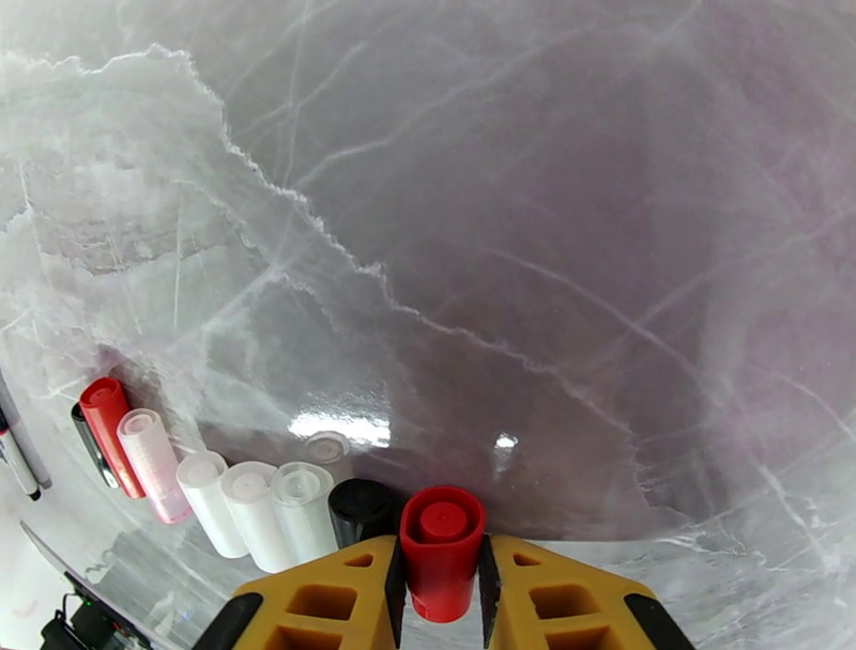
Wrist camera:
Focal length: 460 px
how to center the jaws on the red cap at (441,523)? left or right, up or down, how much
0.2 centimetres left / 1.2 centimetres up.

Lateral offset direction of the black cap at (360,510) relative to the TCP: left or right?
Left.

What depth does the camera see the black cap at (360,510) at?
9.0 centimetres.

